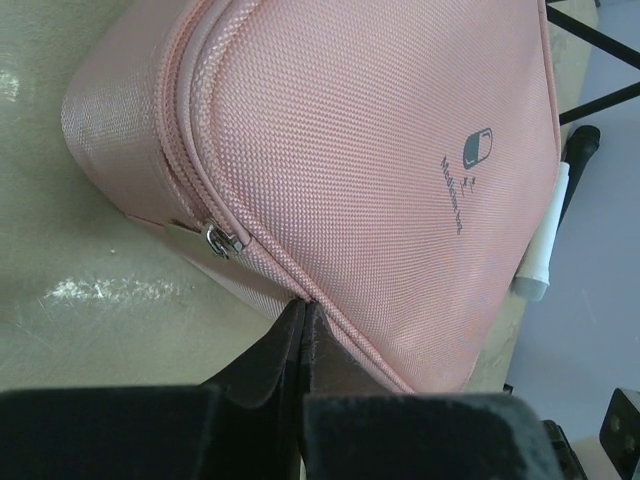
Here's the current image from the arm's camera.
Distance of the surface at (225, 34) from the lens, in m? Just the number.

0.100

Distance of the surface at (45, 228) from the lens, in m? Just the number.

0.153

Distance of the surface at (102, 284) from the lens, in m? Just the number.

0.173

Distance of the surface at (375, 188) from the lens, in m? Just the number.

0.146

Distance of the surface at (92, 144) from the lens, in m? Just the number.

0.135

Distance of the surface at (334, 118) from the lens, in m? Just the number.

0.127

